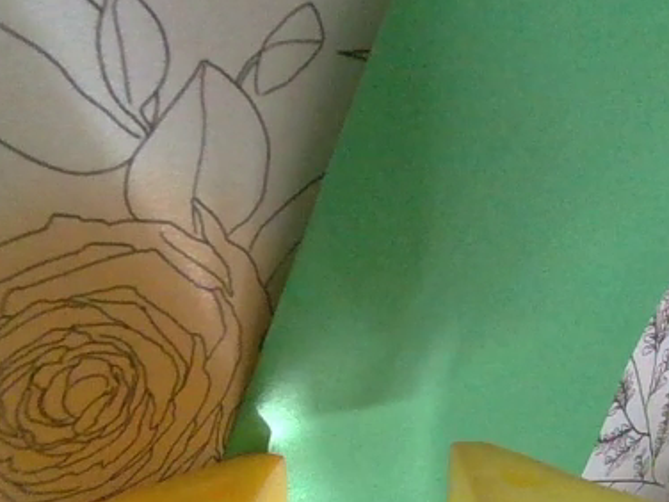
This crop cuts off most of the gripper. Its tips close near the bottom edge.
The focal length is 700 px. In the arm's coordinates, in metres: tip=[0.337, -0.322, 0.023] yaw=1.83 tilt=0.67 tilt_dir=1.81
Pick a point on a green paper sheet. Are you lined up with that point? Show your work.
Green paper sheet: at (563, 107)
Where the gripper would land if lowered vertically: (338, 456)
Gap right in the image ≈ 0.035 m
Gap up in the image ≈ 0.046 m
Image right, in the arm's axes = (cos(yaw), sin(yaw)) = (cos(1.83), sin(1.83)) = (-0.256, 0.967)
Image up, in the arm's axes = (-sin(yaw), cos(yaw)) = (-0.967, -0.256)
Move = gap right × image right + gap up × image up = 0.035 × (-0.256, 0.967) + 0.046 × (-0.967, -0.256) = (-0.053, 0.022) m
New position = tip + move = (0.337, -0.322) + (-0.053, 0.022) = (0.284, -0.300) m
Length of the move = √((-0.053)² + 0.022²) = 0.057 m
Lined up (within 0.02 m)? 0.057 ≥ 0.02, so no
